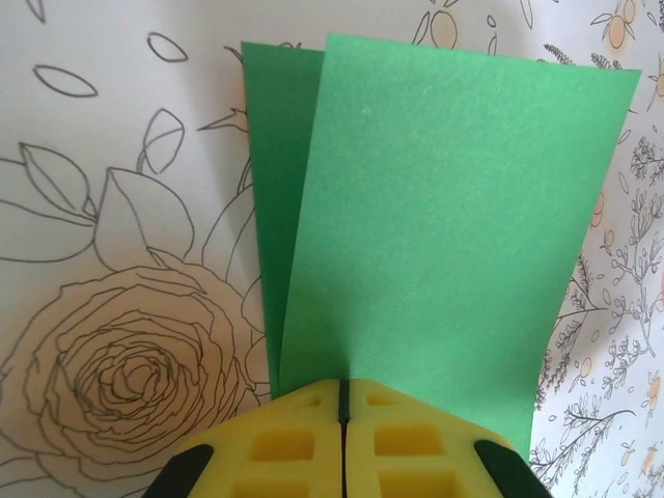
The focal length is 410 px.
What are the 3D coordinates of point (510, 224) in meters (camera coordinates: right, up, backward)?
(0.042, 0.006, -0.098)

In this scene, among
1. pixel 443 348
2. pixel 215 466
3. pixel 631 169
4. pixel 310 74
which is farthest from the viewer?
pixel 631 169

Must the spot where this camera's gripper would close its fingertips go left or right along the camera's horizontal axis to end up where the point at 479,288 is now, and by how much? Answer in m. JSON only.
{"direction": "right", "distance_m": 0.034}

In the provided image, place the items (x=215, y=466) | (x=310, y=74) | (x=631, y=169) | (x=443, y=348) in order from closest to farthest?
1. (x=215, y=466)
2. (x=310, y=74)
3. (x=443, y=348)
4. (x=631, y=169)

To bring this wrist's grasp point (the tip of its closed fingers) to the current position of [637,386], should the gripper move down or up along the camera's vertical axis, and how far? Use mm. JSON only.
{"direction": "down", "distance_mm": 37}

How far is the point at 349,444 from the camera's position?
0.062 meters

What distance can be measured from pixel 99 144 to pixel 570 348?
0.170 m

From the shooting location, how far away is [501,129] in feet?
0.277

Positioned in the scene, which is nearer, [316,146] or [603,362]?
[316,146]

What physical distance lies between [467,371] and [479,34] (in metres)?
0.089

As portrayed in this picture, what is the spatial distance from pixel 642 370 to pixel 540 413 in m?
0.099

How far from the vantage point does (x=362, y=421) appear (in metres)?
0.070

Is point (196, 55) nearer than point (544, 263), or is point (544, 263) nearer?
point (196, 55)

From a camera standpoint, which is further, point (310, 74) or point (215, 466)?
point (310, 74)

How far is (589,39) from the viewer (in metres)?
0.133

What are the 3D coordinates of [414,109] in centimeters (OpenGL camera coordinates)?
(1.5, 2.6, -7.5)

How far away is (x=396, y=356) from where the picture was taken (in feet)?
0.314

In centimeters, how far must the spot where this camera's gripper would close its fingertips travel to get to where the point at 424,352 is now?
2.3

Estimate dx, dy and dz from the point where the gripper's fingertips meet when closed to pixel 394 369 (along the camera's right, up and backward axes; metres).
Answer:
(0.012, 0.005, -0.003)

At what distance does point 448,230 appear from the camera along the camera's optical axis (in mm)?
90

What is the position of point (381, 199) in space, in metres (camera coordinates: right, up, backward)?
(0.009, 0.010, -0.080)

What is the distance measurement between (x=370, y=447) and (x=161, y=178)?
0.055 m

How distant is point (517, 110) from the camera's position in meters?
0.084

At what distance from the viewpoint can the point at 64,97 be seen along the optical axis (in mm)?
58

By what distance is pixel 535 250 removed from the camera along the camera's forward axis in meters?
0.106
